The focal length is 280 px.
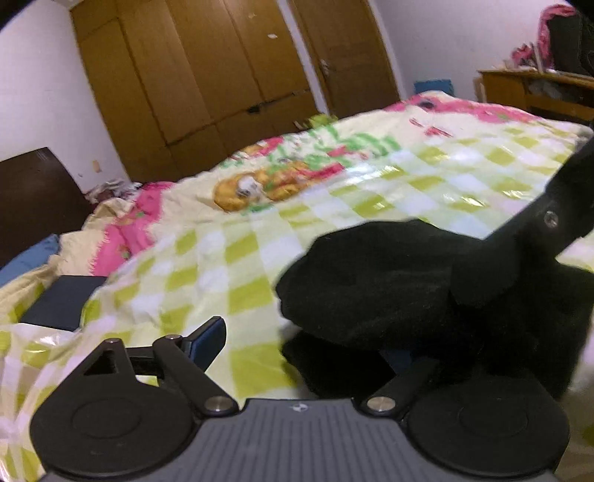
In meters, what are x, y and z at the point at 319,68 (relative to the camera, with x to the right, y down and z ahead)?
(0.214, -1.929, 2.335)

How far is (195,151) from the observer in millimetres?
1982

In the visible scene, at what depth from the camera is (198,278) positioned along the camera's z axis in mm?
395

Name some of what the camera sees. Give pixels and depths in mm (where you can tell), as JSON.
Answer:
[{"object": "dark flat box", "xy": [63, 302], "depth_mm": 417}, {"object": "green-checked bedcover", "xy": [208, 267], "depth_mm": 411}, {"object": "wooden shelf", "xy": [538, 91]}, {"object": "black pants", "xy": [390, 286]}]

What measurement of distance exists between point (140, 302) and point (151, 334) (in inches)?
3.17

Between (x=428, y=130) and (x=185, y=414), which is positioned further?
(x=428, y=130)

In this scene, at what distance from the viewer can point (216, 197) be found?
70.2 centimetres

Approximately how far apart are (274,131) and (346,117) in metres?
1.003

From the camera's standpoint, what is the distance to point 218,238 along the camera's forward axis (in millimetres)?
463

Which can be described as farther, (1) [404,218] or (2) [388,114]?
(2) [388,114]

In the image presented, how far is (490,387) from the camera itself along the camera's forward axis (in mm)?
57

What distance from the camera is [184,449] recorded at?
4.4 cm

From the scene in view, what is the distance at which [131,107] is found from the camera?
1652mm

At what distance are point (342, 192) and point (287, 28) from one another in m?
2.086

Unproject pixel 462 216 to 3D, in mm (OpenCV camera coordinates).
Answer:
(217, -54, 319)

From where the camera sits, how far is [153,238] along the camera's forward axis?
22.82 inches

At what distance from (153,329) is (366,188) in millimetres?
426

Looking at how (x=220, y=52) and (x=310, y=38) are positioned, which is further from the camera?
(x=310, y=38)
